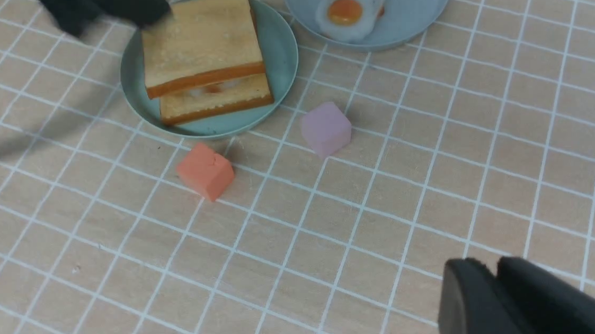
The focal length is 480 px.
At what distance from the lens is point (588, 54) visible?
51.0 cm

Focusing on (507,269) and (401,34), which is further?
(401,34)

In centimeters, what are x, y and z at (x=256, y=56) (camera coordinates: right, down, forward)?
(-4.0, -10.6, 46.5)

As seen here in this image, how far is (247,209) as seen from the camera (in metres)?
0.448

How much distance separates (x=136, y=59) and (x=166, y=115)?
0.299ft

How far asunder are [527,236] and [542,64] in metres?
0.194

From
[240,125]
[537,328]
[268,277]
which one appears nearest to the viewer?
[537,328]

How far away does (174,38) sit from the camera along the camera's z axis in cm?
48.5

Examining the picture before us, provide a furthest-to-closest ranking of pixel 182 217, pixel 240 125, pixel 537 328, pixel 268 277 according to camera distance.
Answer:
pixel 240 125 → pixel 182 217 → pixel 268 277 → pixel 537 328

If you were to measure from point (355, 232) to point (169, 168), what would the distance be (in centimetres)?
19.1

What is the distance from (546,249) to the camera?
1.370ft

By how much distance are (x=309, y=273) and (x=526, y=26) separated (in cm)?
36.1

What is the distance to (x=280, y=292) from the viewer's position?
1.349 feet

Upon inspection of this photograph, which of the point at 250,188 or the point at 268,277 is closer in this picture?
the point at 268,277

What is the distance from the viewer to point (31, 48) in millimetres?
548

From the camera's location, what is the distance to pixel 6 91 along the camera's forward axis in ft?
1.716

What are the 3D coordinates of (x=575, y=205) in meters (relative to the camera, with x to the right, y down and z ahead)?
(0.249, 0.034, 0.435)

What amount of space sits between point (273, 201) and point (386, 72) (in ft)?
0.613

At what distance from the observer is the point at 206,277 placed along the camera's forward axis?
0.420m

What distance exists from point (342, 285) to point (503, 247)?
0.144 m

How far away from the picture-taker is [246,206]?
1.473 ft

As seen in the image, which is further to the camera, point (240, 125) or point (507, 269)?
point (240, 125)

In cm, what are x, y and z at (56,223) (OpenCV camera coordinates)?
(-22.6, 5.3, 45.0)
